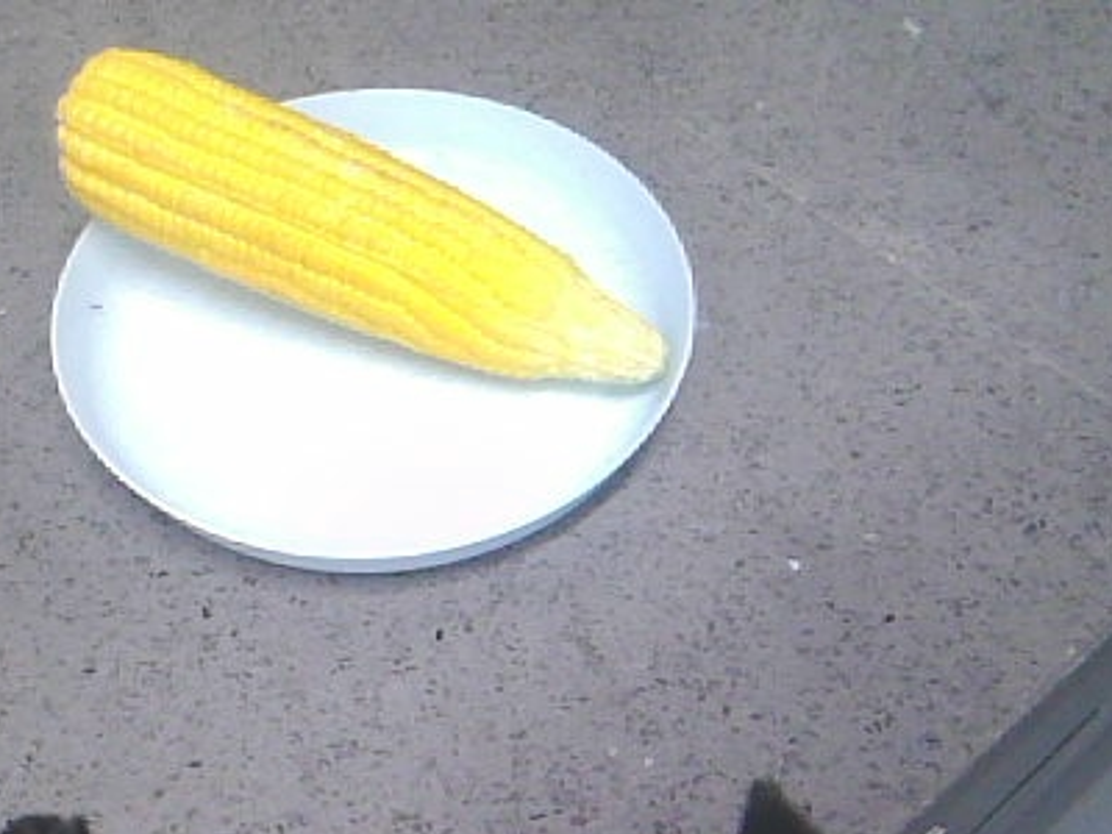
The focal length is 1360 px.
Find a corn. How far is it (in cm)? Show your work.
Pixel: (237, 182)
Endpoints: (59, 105), (664, 366)
Apparent span = √((664 - 59)² + (366 - 105)²) = 659 px
Actual span ≈ 18.2 cm
Depth = focal length · actual span / apparent span = 1360 · 18.2 / 659 = 37.6 cm
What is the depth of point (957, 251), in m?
0.420
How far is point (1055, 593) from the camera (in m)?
0.351
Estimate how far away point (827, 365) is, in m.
0.396
